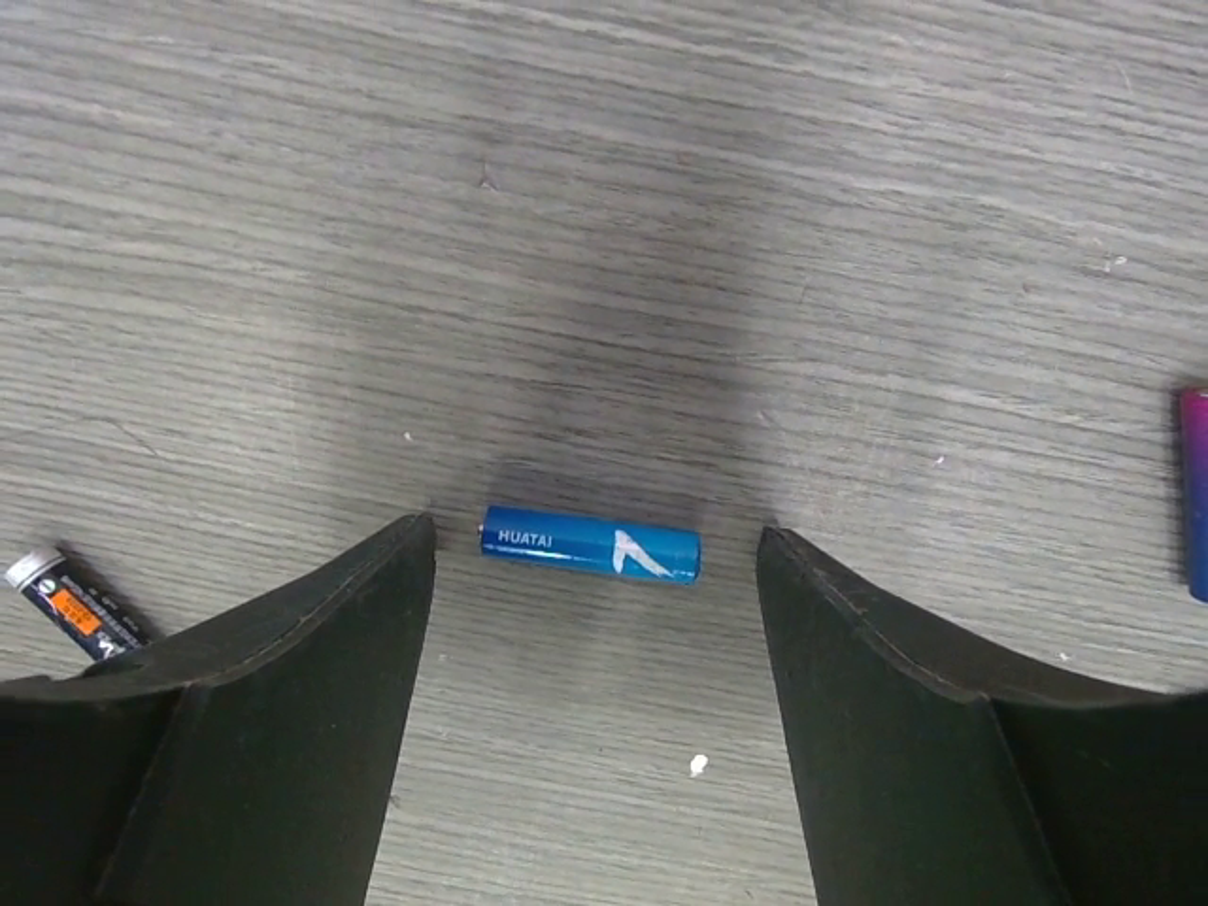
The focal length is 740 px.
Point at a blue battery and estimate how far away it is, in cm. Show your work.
Position in the image: (552, 538)
Opposite edges: (481, 529), (698, 559)
Apparent span = sqrt((698 - 481)^2 + (559 - 529)^2) = 219 px
Physical span: about 4.2 cm
Distance from the camera = focal length * physical span / apparent span = 740 * 4.2 / 219 = 14.2 cm
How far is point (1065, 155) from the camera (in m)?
0.13
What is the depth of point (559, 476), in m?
0.15
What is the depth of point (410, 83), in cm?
13.2
